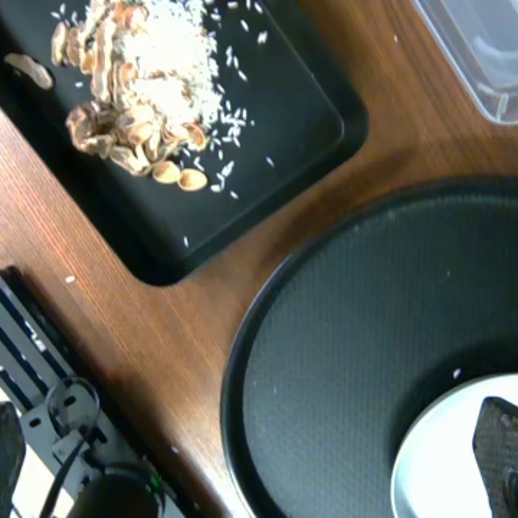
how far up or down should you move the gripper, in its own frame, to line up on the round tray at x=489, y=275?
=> 8.7 cm down
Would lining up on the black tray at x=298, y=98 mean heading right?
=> yes
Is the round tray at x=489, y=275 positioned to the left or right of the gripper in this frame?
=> right
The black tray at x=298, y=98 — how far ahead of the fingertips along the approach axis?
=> 26.8 cm
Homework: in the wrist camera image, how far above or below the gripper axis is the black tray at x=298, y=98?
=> 3.1 cm up
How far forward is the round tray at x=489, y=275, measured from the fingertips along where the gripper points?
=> 22.9 cm
